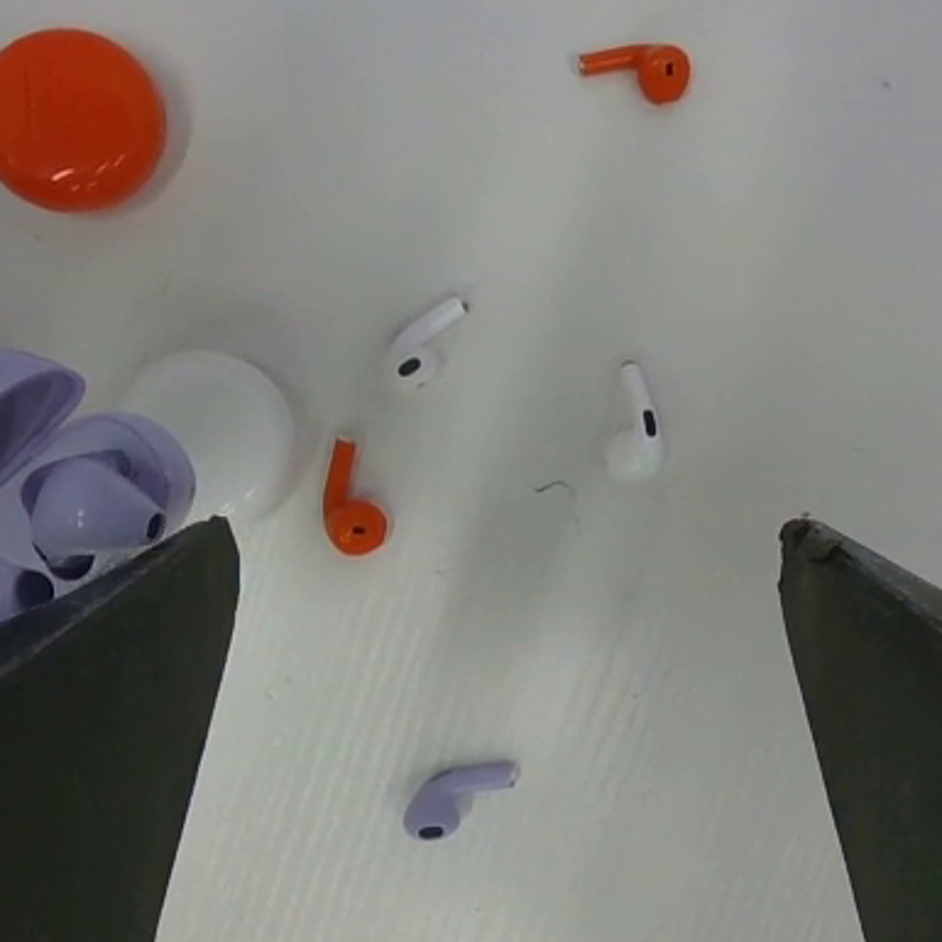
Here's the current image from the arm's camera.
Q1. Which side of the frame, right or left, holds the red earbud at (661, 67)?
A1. Right

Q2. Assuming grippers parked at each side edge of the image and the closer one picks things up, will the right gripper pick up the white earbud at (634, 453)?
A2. Yes

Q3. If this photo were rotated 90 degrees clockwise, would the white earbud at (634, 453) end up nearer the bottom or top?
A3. Bottom

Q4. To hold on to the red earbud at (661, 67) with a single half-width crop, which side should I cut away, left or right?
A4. Left

